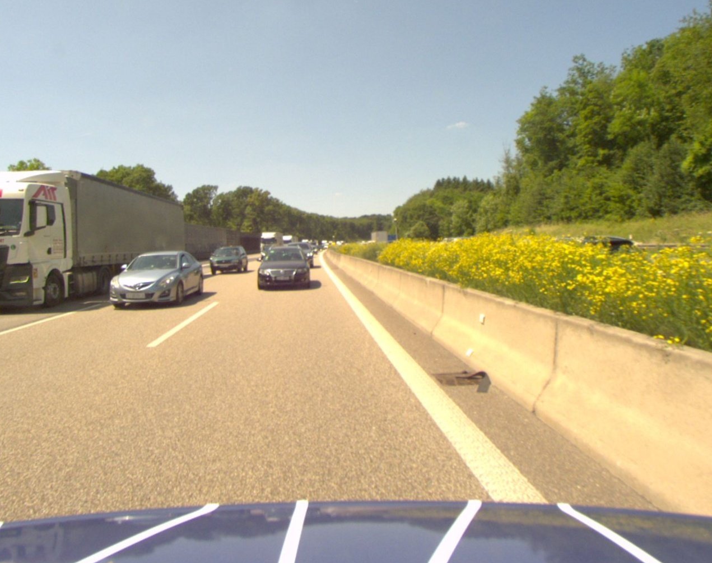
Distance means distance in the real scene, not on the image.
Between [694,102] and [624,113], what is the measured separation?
539 centimetres

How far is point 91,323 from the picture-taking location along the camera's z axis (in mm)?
11113

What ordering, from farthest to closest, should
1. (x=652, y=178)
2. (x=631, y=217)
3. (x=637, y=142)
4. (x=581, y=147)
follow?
(x=581, y=147), (x=637, y=142), (x=631, y=217), (x=652, y=178)

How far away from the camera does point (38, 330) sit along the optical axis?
10.3 m

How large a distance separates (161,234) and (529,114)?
207 ft

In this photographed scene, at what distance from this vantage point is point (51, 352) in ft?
26.4

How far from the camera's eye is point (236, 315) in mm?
11720

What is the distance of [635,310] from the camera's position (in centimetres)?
379

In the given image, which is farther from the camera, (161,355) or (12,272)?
(12,272)

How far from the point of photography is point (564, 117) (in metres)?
65.4

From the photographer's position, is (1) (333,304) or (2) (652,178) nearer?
(1) (333,304)

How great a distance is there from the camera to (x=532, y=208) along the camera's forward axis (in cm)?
6531

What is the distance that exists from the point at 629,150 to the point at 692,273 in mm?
53594

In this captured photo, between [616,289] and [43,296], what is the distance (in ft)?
44.2

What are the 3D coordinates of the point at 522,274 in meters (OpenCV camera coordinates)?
(1.70, -0.09, 5.57)

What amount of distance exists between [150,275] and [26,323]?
3.08 metres

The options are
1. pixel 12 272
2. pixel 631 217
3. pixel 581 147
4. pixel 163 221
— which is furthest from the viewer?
pixel 581 147

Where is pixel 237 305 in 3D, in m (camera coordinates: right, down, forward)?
(-3.29, 0.64, 13.64)

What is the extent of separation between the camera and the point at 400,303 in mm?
11066

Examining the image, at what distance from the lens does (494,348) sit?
5889mm

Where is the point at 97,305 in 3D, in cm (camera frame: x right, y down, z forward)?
(-784, 72, 1462)

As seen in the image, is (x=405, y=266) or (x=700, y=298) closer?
(x=700, y=298)

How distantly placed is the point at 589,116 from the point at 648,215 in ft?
54.9
